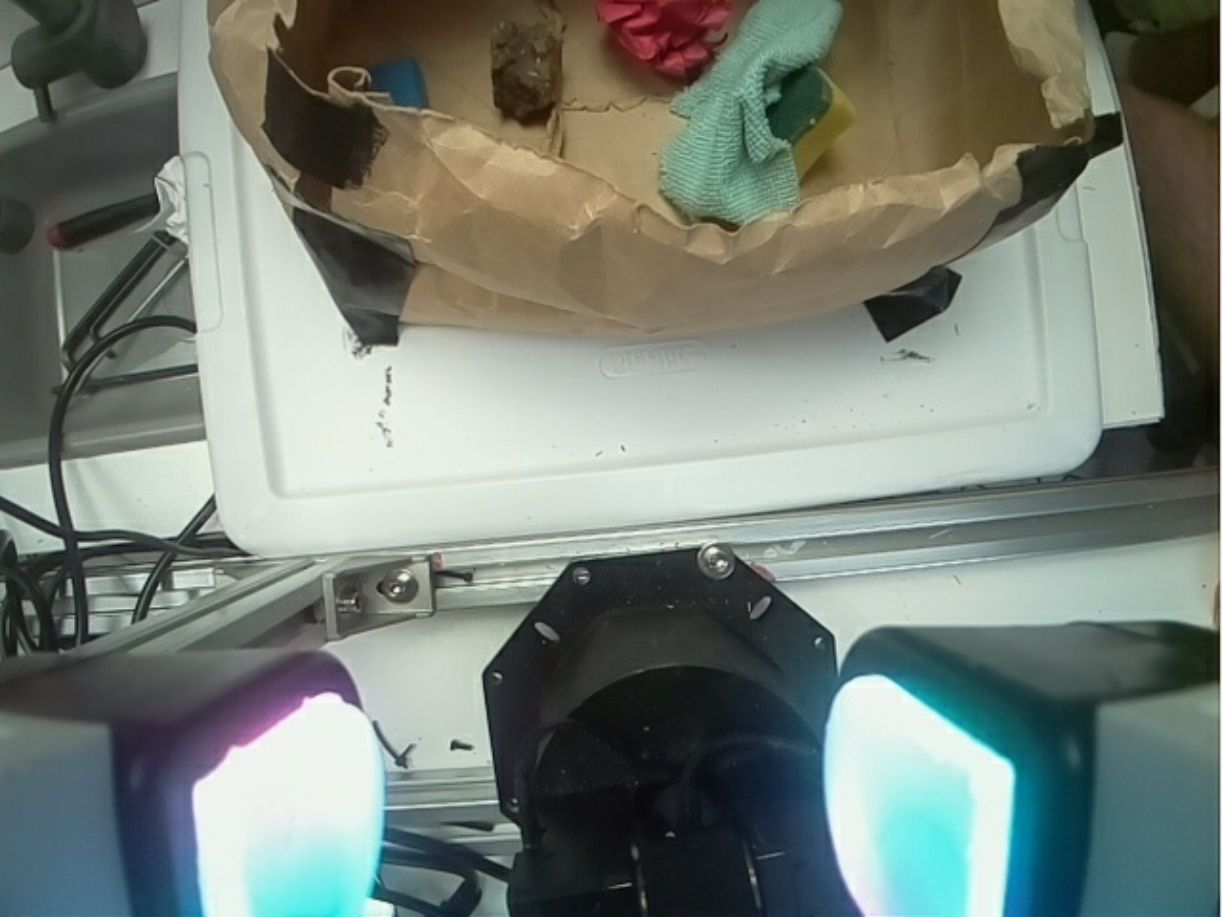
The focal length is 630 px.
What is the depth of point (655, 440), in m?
0.29
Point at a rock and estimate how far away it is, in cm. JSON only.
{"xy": [524, 62], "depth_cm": 25.1}
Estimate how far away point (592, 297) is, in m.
0.19
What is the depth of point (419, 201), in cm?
16.8
